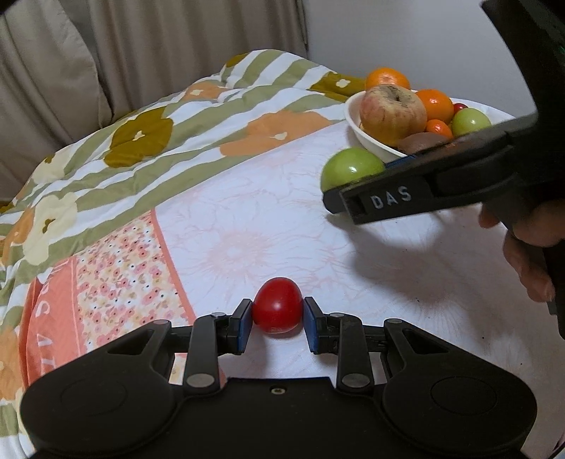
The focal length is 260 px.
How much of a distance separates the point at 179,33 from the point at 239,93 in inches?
22.16

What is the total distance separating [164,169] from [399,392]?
2.197 ft

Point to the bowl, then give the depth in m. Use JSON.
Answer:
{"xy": [357, 122], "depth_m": 0.257}

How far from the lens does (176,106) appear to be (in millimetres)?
703

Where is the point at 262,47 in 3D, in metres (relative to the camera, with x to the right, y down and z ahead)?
(-0.079, -1.026, 1.088)

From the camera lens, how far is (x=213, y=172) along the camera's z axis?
54.6 cm

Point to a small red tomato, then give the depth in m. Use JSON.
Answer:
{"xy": [277, 310], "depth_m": 0.137}

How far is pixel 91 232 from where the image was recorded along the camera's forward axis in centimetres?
52.2

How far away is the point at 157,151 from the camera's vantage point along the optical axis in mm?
669

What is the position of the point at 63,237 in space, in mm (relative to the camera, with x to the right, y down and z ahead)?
(-552, -20, 512)

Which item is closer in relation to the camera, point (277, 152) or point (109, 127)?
point (277, 152)

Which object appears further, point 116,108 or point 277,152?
point 116,108

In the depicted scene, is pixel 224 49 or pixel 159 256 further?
pixel 224 49

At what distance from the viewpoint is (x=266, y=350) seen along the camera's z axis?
0.155 metres

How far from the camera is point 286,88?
70.7 cm

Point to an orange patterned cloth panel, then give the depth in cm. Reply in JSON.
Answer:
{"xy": [106, 275], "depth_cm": 20.5}

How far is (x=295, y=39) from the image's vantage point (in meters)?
1.059

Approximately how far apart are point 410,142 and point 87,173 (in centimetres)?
86.4

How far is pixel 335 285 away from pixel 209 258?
0.323 ft

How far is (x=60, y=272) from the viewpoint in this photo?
0.707 ft
